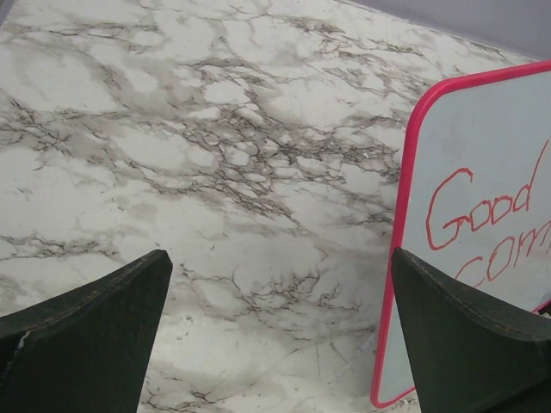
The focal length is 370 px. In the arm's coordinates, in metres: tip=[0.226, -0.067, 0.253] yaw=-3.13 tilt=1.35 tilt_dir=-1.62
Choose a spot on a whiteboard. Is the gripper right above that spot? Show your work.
Whiteboard: at (531, 148)
Going straight down, the gripper lands at: (221, 339)
Offset right in the image ≈ 0.191 m
Offset up in the image ≈ 0.110 m
Image right, in the arm's axes = (cos(yaw), sin(yaw)) = (cos(-3.13), sin(-3.13)) = (-1.000, -0.012)
Image up, in the arm's axes = (-sin(yaw), cos(yaw)) = (0.012, -1.000)
Move = offset right × image right + offset up × image up = 0.191 × (-1.000, -0.012) + 0.110 × (0.012, -1.000) = (-0.190, -0.112) m
Target = tip + move = (0.226, -0.067) + (-0.190, -0.112) = (0.036, -0.179) m
Distance to move = √((-0.190)² + (-0.112)²) = 0.221 m
Lined up (within 0.02 m)? 0.221 ≥ 0.02, so no
